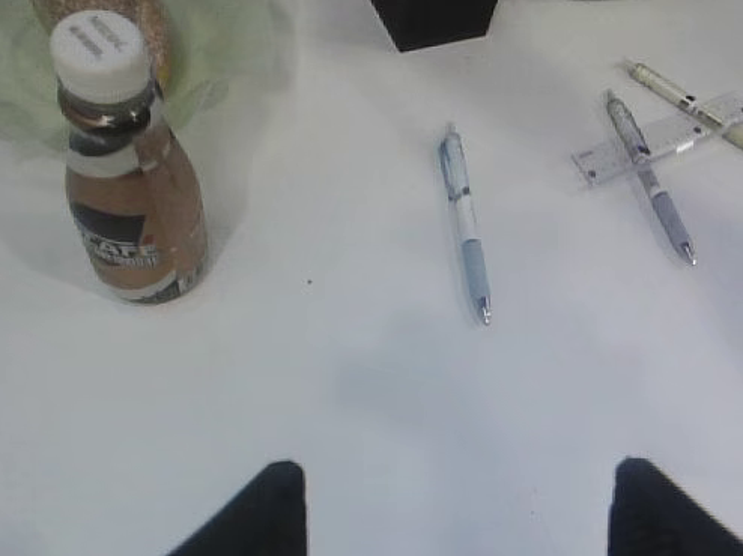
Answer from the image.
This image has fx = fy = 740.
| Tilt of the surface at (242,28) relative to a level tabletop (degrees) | 55 |
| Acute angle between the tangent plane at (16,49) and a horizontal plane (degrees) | 2 |
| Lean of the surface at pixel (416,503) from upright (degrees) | 90 |
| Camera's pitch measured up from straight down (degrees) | 30 |
